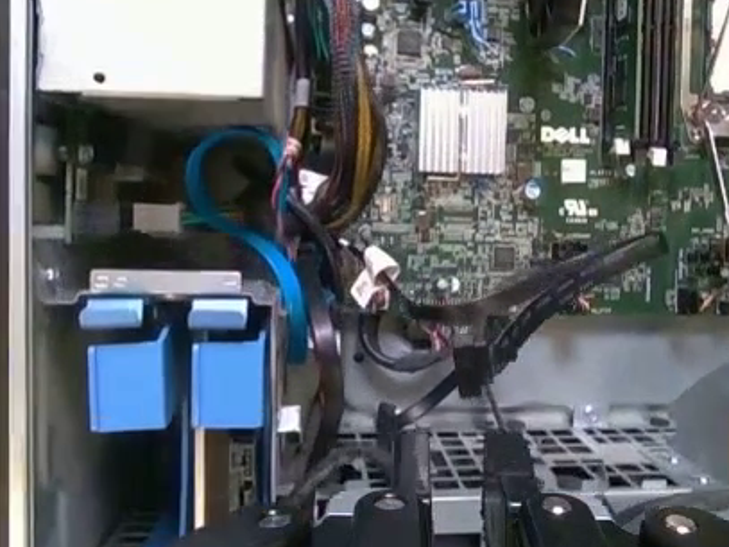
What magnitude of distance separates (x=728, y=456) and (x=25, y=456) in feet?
0.870

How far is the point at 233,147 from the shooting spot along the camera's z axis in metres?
0.281

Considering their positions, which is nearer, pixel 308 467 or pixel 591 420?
pixel 308 467

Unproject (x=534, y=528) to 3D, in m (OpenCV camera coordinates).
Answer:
(0.026, 0.039, 0.110)

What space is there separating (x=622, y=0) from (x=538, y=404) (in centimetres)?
21.0

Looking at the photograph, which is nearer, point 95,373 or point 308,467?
point 95,373

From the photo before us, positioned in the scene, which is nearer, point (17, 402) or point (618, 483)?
point (17, 402)

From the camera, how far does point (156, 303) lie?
0.220 metres

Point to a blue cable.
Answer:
(264, 246)

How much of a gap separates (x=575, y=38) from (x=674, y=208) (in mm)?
102

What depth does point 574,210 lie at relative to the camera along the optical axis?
35.6cm

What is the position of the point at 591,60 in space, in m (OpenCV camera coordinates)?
(0.116, -0.108, 0.349)

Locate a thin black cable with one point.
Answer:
(545, 296)

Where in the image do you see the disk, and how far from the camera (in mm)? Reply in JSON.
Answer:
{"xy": [226, 364], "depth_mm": 216}

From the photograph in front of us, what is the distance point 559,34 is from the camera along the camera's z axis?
29.1 cm

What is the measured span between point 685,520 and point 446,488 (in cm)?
19.1

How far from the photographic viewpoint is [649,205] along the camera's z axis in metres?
0.359

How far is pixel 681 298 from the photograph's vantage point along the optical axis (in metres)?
0.364

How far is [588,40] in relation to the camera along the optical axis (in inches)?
13.67

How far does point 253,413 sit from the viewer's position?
219mm

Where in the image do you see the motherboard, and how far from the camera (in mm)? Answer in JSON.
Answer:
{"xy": [545, 146], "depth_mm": 352}
